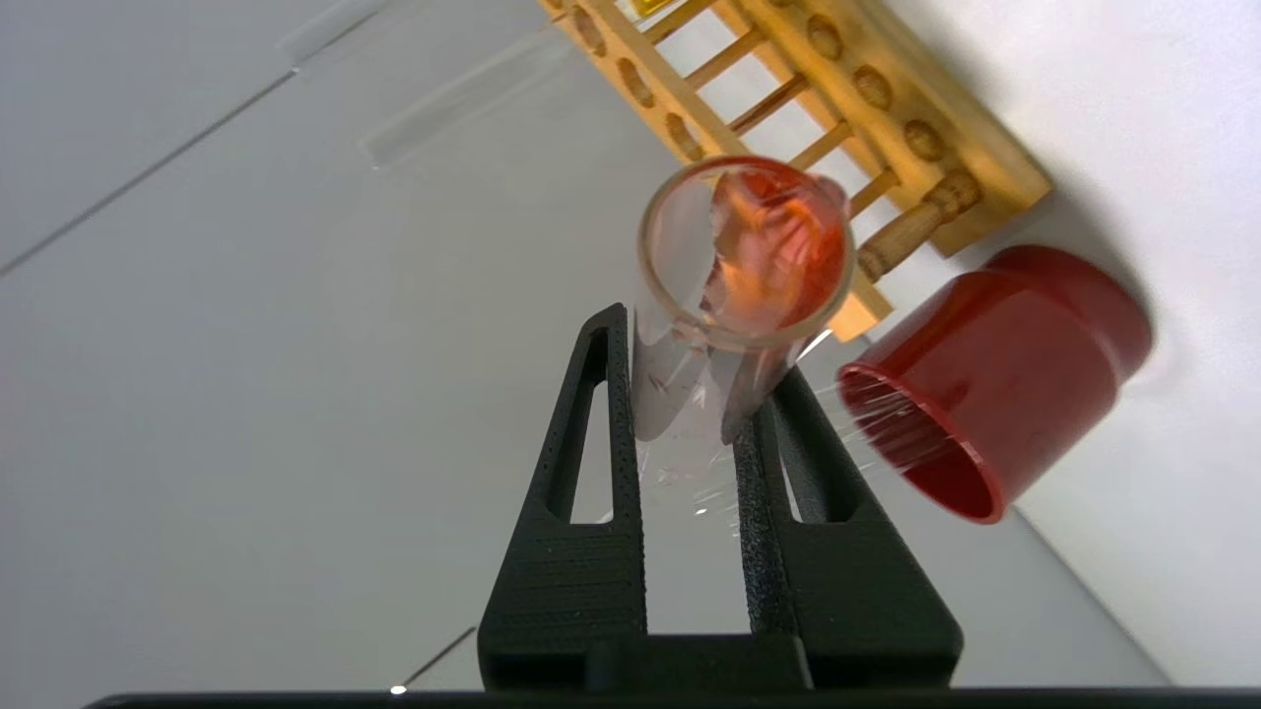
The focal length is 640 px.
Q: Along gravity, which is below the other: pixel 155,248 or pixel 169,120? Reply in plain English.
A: The one that's lower is pixel 169,120.
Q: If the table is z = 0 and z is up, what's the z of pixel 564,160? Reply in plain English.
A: Pixel 564,160 is 3.3 inches above the table.
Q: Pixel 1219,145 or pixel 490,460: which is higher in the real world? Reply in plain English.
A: Of pixel 1219,145 and pixel 490,460, pixel 490,460 is higher.
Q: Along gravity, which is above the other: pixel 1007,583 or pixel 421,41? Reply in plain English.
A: Of pixel 1007,583 and pixel 421,41, pixel 421,41 is higher.
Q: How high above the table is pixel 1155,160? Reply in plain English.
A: Relative to the table, the height of pixel 1155,160 is 0.0 inches.
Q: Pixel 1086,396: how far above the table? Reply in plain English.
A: Measured up from the table, pixel 1086,396 is at 1.6 inches.
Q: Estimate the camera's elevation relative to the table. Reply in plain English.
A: The lens's height over the table is 7.3 inches.
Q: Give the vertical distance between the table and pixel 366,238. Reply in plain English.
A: Measured up from the table, pixel 366,238 is at 9.0 inches.
